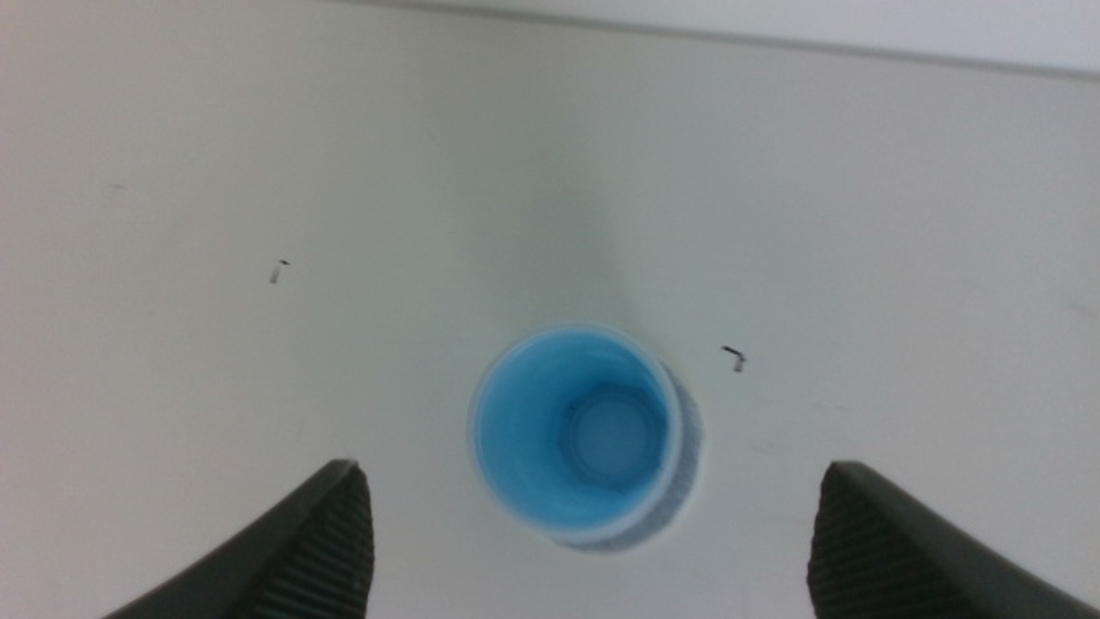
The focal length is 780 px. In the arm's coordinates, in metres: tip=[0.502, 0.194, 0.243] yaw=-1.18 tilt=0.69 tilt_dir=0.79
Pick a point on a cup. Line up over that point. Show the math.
Cup: at (576, 432)
Spot straight below the gripper: (728, 526)
Error right in the picture ≈ -0.062 m
Error up in the picture ≈ 0.039 m
Picture right, in the arm's axes = (cos(yaw), sin(yaw)) = (cos(-1.18), sin(-1.18)) = (0.381, -0.925)
Picture up, in the arm's axes = (-sin(yaw), cos(yaw)) = (0.925, 0.381)
Move = error right * picture right + error up * picture up = -0.062 * (0.381, -0.925) + 0.039 * (0.925, 0.381) = (0.012, 0.072) m
Goal = tip + move = (0.502, 0.194) + (0.012, 0.072) = (0.514, 0.266) m
Length of the move = sqrt(0.012^2 + 0.072^2) = 0.073 m
Lined up before moving (within 0.02 m)? 0.073 >= 0.02, so no
